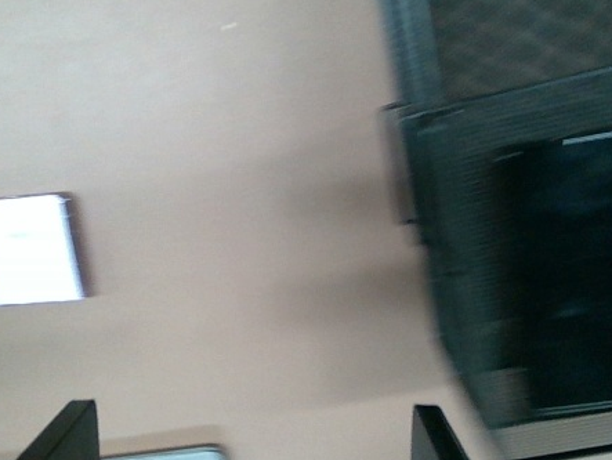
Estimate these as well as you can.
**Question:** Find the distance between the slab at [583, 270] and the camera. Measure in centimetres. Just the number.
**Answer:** 29.1

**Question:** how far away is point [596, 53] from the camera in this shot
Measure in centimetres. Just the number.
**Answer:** 39.0

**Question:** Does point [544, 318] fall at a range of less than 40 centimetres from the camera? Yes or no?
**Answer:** yes

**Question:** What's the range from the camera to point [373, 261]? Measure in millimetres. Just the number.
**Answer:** 425

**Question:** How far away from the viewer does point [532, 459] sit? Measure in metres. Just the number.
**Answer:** 0.293

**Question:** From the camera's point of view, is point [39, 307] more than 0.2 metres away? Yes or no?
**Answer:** yes

